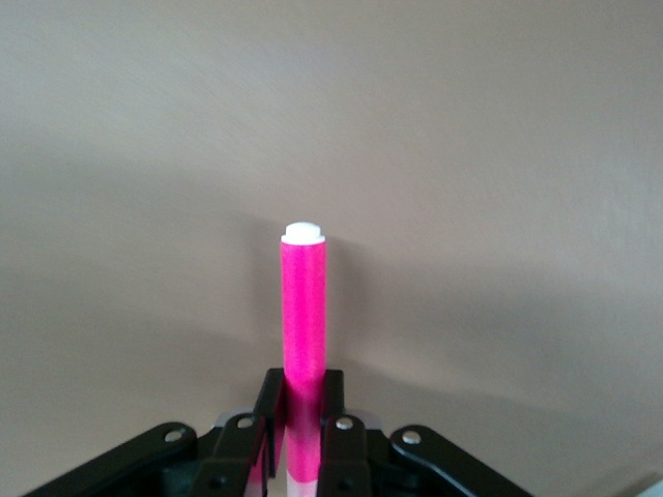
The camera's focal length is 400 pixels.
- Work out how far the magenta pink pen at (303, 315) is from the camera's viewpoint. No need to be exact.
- The camera is 135 millimetres from the magenta pink pen at (303, 315).
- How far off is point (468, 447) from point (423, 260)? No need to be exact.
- Straight line: 89 millimetres.
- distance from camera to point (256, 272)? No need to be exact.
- Looks like 176 millimetres.
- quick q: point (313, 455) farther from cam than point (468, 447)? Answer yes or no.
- No.
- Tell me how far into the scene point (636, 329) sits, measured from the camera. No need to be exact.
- Approximately 171 millimetres.
